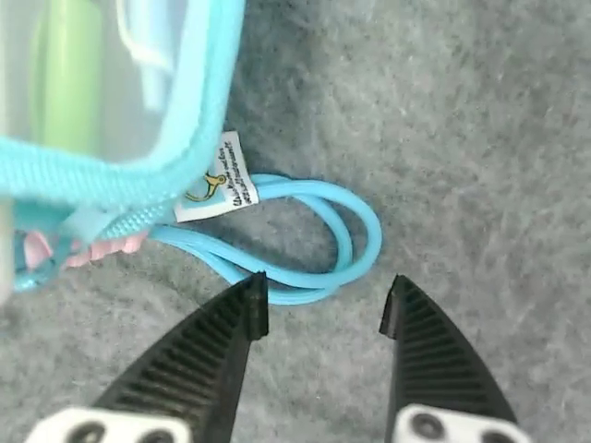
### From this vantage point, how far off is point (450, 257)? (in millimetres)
171

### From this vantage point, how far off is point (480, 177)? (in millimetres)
166

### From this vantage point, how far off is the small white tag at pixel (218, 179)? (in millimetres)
153

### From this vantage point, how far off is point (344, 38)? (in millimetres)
152

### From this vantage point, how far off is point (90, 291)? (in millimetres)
158

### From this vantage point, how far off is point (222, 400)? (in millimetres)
88

